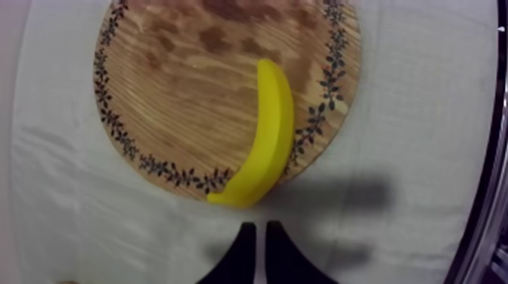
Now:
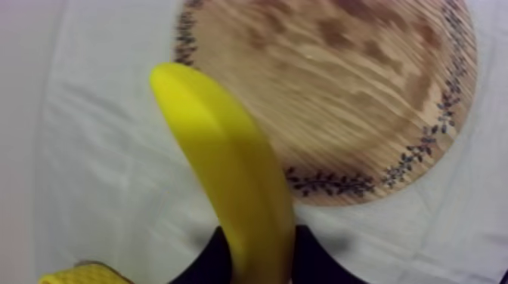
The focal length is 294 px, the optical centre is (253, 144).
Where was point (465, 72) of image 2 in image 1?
[346, 43]
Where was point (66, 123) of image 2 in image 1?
[27, 159]
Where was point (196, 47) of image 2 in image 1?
[107, 79]
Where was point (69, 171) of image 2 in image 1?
[35, 201]
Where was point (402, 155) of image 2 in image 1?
[292, 140]
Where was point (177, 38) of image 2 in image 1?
[96, 72]
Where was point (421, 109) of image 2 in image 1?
[304, 91]
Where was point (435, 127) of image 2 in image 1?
[322, 105]
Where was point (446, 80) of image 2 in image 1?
[326, 56]
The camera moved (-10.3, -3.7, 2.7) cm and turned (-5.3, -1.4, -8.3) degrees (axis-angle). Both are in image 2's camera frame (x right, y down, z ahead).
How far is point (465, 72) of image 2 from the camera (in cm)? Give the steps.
Match in image 1: (346, 43)
Lens distortion: too large to triangulate
Estimated depth ≈ 23.9 cm
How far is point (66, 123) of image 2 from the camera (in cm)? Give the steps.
Match in image 1: (27, 159)
Lens distortion: too large to triangulate
Estimated depth ≈ 40.2 cm
